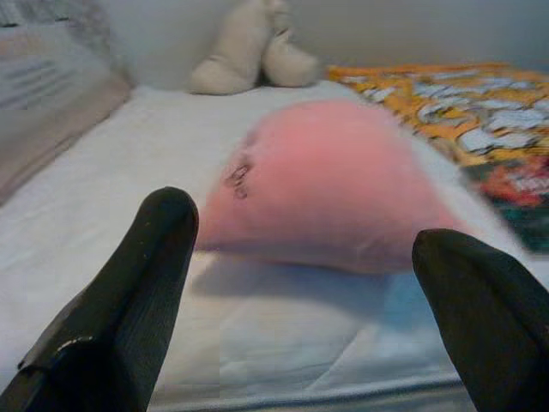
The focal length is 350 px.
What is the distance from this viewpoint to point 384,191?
1.033ft

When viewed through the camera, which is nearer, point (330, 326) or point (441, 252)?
point (441, 252)

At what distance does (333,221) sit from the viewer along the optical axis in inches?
12.32

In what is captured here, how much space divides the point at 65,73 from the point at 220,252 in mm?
854

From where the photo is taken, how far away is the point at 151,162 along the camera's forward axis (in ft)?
2.277

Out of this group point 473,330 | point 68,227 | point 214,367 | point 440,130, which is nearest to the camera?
point 473,330

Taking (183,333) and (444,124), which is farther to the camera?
(444,124)

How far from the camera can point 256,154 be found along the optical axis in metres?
0.373

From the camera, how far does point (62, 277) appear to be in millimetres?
397

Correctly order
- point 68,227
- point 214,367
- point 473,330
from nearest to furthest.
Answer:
point 473,330 → point 214,367 → point 68,227

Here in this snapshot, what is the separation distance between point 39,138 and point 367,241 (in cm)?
74.4

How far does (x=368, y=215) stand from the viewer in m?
0.309

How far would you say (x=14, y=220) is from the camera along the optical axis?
508mm

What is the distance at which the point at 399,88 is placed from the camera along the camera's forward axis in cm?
109.8

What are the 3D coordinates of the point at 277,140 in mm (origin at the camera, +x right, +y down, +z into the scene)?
(0, -73, 387)

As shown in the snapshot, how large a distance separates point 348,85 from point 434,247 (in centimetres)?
125.1

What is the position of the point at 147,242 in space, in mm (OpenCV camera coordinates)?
(-28, 8, 75)

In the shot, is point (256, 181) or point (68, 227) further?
point (68, 227)

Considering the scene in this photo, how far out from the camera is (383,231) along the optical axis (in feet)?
1.008

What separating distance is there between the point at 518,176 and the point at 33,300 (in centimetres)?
65.2

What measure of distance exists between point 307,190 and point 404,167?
10.0 cm

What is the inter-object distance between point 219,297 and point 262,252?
0.078 metres

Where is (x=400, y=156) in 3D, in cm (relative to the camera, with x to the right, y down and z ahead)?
(12.4, -5.1, 35.7)
